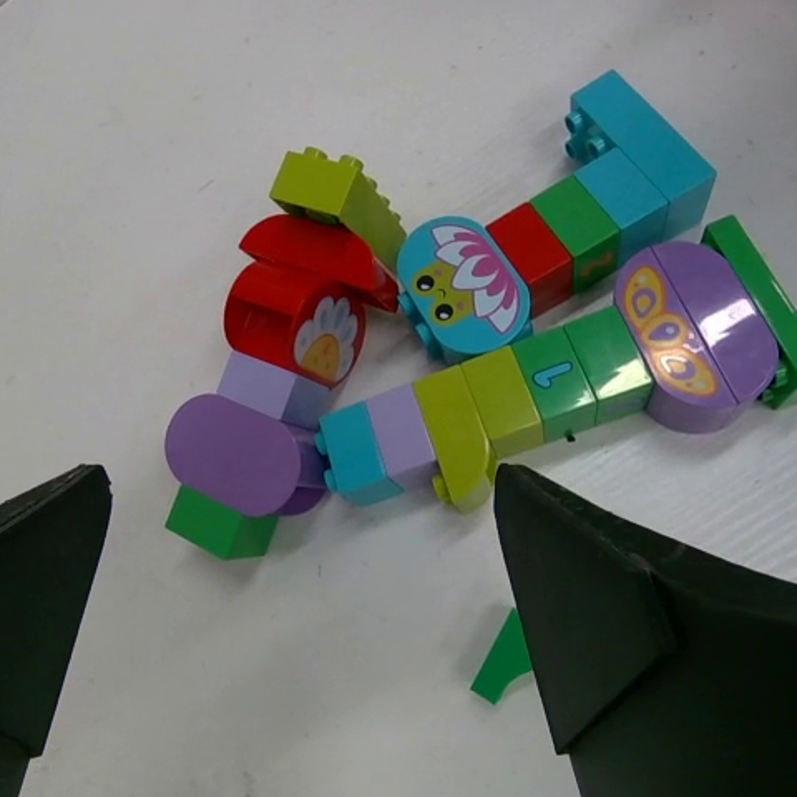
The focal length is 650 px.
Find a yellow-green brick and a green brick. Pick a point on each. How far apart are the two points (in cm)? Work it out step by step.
Yellow-green brick: at (507, 410), depth ≈ 22.8 cm
Green brick: at (567, 206), depth ≈ 24.5 cm
Difference across the image ≈ 8.2 cm
Depth difference = 24.5 − 22.8 = 1.7 cm
Distance = √(difference across the image² + depth difference²) = √(8.2² + 1.7²) = 8.4 cm
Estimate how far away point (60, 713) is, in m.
0.282
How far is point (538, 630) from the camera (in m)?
0.121
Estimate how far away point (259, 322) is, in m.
0.248
